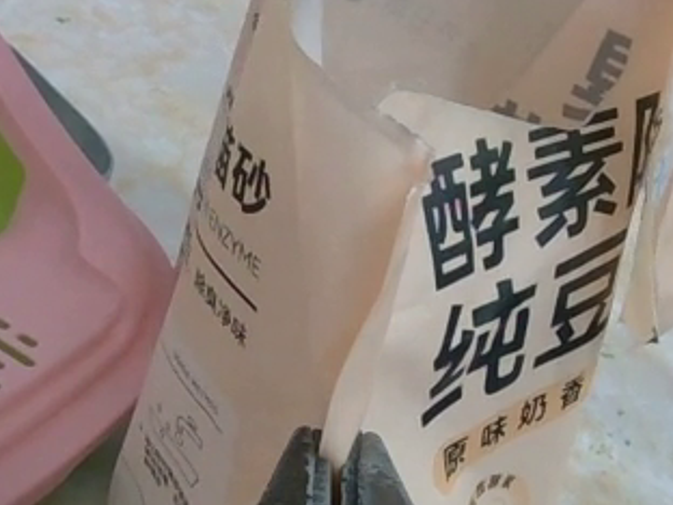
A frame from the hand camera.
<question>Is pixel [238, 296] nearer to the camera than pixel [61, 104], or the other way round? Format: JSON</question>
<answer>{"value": "pixel [238, 296]"}</answer>
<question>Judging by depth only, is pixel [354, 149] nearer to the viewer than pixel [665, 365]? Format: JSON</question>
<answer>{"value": true}</answer>
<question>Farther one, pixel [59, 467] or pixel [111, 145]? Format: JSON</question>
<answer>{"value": "pixel [111, 145]"}</answer>
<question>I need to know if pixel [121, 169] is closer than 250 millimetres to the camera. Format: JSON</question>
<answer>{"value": false}</answer>
